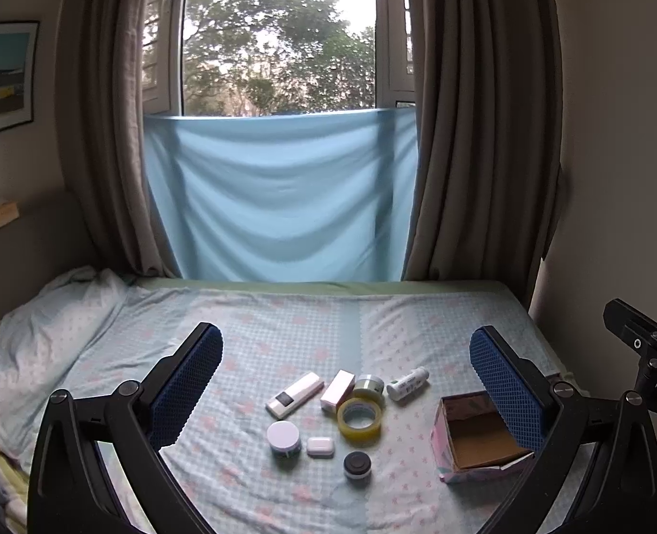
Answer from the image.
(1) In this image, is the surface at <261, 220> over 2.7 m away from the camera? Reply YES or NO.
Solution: NO
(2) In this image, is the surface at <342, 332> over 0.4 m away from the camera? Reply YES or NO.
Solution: YES
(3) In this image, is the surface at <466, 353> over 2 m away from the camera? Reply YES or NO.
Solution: NO
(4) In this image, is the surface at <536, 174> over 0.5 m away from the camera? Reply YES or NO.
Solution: YES
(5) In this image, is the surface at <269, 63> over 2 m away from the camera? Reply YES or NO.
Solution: NO
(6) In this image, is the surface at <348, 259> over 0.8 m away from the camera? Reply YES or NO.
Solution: YES
